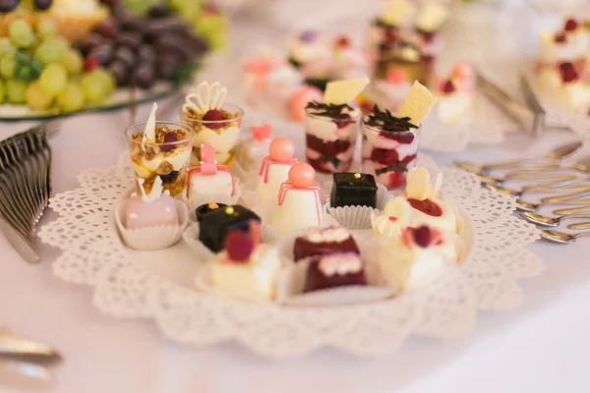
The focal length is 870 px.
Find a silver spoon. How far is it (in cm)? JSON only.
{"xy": [550, 154], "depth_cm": 74.9}
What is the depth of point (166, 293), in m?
0.526
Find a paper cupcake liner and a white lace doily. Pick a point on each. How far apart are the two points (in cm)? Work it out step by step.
Paper cupcake liner: at (329, 294), depth ≈ 52.0 cm
White lace doily: at (287, 324), depth ≈ 50.6 cm
Difference in the image plane ≈ 3.0 cm
Depth difference = 52.0 - 50.6 = 1.4 cm
Distance = √(difference in the image plane² + depth difference²) = √(3.0² + 1.4²) = 3.3 cm
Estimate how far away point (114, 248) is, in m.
0.564
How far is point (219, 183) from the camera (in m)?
0.635
